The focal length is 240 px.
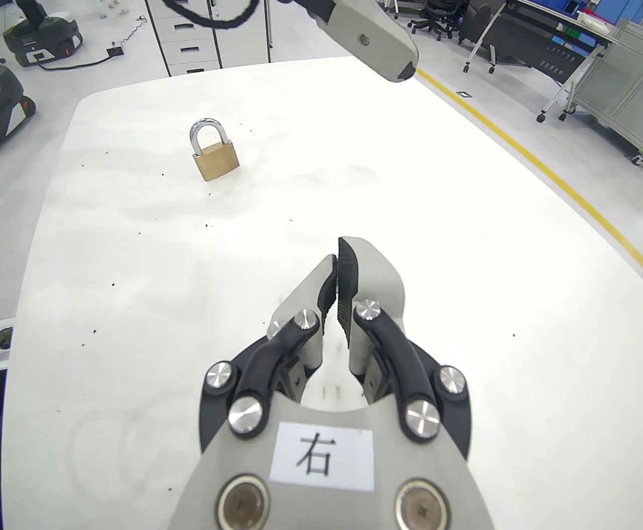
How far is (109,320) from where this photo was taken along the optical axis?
179 mm

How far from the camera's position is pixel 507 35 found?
2065 mm

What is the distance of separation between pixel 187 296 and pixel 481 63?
3544 millimetres

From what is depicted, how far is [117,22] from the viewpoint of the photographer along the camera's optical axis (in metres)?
2.525

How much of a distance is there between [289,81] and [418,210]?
357 millimetres

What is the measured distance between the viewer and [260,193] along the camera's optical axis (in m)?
0.261

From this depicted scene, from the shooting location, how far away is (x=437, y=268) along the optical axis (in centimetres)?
21.5

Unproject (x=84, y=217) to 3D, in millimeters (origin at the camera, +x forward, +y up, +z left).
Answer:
(238, 37, 266)

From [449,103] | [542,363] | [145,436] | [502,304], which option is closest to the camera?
[145,436]

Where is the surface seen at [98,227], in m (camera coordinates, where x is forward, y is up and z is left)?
(0.231, 0.025, 0.240)

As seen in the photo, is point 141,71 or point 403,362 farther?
point 141,71

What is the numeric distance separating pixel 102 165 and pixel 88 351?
0.251m

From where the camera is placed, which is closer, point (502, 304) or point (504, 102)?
point (502, 304)

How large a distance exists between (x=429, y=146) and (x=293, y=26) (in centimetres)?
355.5

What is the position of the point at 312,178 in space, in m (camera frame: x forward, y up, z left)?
(0.278, 0.086, 0.018)

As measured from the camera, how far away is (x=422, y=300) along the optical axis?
19.7 centimetres

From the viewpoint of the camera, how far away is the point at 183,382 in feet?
0.517

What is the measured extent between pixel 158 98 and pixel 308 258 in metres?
0.423

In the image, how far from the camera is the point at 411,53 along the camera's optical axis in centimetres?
11.0

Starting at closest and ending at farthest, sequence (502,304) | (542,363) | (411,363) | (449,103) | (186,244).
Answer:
1. (411,363)
2. (542,363)
3. (502,304)
4. (186,244)
5. (449,103)

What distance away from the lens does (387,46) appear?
108 mm

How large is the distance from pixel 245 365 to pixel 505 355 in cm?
19.1

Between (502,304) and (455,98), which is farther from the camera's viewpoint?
(455,98)
